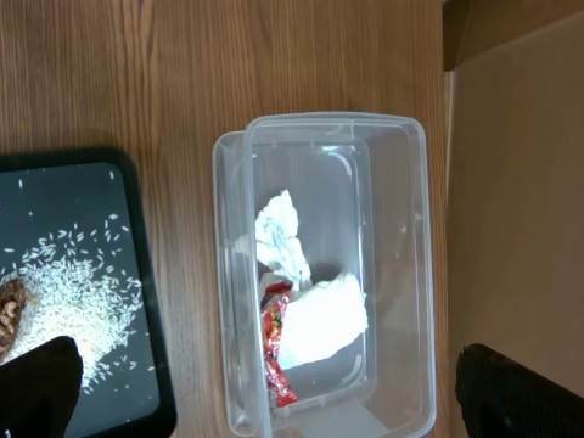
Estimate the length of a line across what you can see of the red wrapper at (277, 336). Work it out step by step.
True size ≈ 12.7 cm
Edges: (275, 284), (281, 407)
Size in the image = √((281 - 275)² + (407 - 284)²) = 123 px
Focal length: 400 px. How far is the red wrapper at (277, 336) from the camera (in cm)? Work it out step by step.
Depth = focal length · true size / size in the image = 400 · 12.7 / 123 = 41.3 cm
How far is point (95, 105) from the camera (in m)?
0.360
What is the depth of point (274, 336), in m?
0.380
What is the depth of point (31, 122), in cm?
34.0
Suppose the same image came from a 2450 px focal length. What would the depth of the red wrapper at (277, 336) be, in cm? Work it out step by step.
Depth = focal length · true size / size in the image = 2450 · 12.7 / 123 = 253.0 cm
